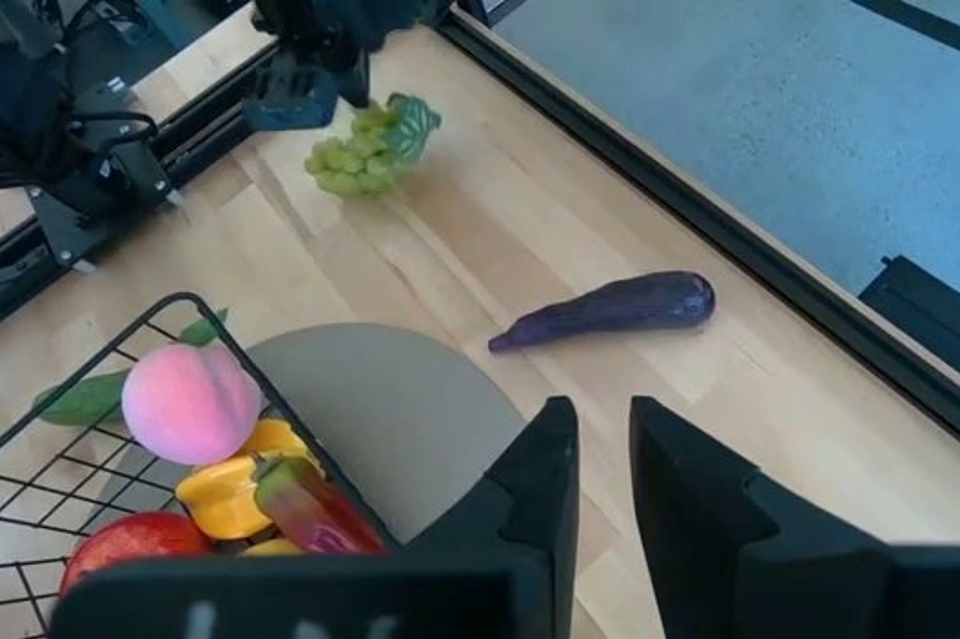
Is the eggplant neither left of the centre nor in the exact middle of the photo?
yes
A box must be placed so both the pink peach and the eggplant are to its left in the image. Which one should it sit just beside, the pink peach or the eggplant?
the eggplant
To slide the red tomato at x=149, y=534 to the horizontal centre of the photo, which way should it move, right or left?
right
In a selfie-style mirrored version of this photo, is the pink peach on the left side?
no
